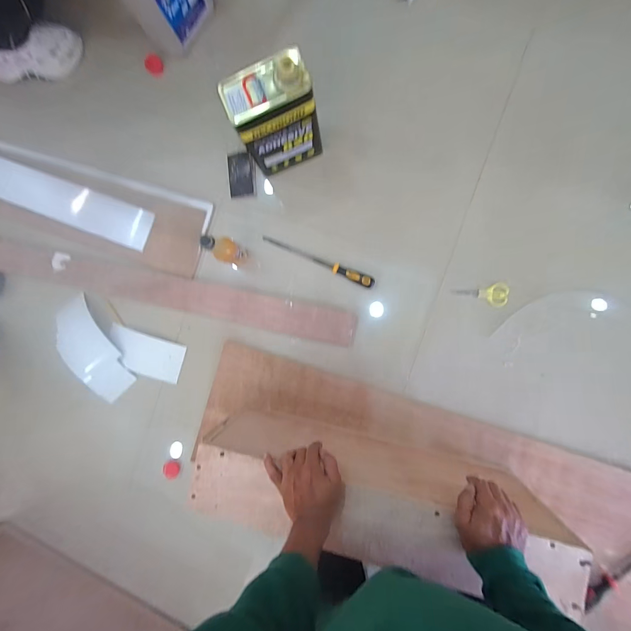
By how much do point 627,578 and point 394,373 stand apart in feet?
2.156

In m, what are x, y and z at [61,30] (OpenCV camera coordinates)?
(-0.658, -0.738, 0.839)

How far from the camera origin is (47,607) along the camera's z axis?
0.746 metres

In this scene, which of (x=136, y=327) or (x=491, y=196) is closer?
(x=491, y=196)

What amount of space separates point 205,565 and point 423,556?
60.5 centimetres

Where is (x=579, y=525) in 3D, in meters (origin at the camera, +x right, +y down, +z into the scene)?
(0.585, 0.464, 0.717)

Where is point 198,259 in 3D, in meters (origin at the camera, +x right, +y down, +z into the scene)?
(-0.305, -0.146, 0.844)

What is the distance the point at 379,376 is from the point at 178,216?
0.665 meters

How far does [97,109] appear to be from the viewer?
977mm

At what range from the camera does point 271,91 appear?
59.6 cm

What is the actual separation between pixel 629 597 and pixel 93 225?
1.800 metres

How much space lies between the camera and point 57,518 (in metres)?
0.852

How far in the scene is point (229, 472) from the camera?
0.561 meters

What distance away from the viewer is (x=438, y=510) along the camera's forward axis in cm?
52.3

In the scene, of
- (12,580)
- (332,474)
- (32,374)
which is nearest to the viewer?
(332,474)

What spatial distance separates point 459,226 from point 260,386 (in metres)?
0.628

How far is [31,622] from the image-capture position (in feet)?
2.389

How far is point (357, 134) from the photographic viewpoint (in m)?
0.797

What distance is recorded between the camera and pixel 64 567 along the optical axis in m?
0.793

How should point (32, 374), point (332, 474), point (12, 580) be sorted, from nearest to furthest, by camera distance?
point (332, 474) < point (12, 580) < point (32, 374)

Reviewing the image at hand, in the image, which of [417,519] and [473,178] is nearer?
[417,519]

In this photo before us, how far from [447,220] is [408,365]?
0.366 m

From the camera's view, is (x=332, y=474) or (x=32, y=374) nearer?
(x=332, y=474)
